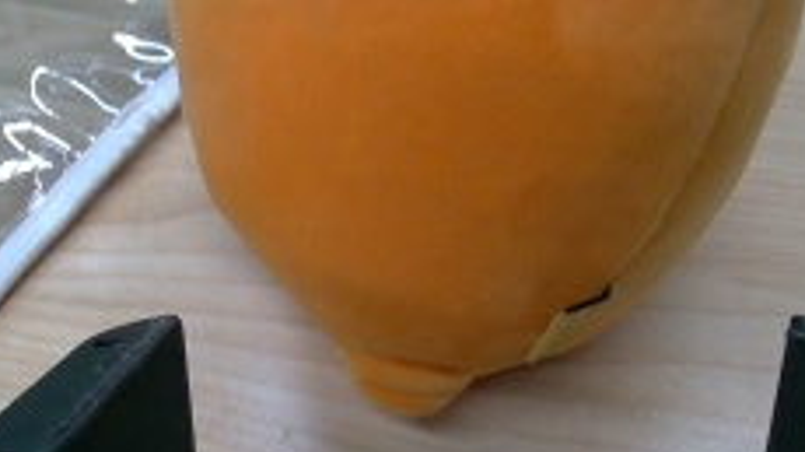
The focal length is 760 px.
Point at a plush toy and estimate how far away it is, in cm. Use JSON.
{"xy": [481, 124], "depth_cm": 10.3}
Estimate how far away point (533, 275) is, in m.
0.12
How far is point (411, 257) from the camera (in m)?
0.12
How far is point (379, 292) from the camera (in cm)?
12.9
